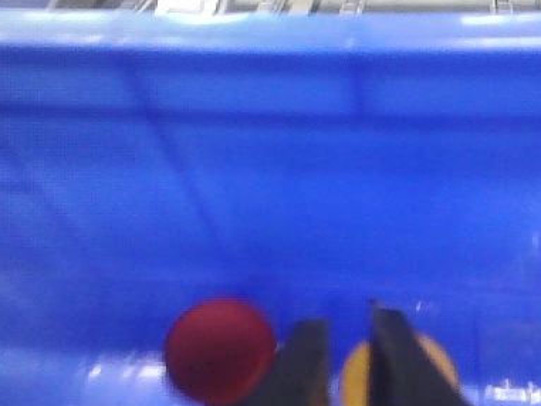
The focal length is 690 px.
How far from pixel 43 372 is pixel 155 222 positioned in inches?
3.87

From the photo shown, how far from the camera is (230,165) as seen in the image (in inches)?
9.60

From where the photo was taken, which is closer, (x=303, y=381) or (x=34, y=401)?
(x=303, y=381)

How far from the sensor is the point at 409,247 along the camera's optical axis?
0.924ft

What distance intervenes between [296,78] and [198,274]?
0.163 metres

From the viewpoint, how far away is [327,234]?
0.281m

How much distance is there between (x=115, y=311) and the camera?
1.133ft

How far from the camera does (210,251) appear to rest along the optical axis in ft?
1.020

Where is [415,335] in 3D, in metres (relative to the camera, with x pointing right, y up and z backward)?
(0.024, -0.022, -0.114)

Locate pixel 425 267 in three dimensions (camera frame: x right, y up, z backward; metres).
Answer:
(0.066, -0.028, -0.294)

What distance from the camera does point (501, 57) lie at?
0.170m

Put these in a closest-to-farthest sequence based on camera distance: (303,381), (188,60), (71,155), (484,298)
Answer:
(303,381), (188,60), (71,155), (484,298)

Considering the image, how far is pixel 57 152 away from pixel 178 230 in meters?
0.063

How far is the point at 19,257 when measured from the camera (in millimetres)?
349

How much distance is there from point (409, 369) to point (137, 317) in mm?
257

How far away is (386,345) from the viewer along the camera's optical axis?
4.32 inches

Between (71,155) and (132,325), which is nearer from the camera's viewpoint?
(71,155)

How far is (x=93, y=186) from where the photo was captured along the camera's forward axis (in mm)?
276

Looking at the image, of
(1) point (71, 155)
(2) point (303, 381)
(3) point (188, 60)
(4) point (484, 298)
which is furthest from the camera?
(4) point (484, 298)

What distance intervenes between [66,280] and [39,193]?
0.082 m

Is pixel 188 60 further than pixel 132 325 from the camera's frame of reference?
No

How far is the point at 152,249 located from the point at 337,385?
101 mm

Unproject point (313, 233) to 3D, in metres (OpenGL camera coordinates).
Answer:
(0.017, -0.012, -0.282)
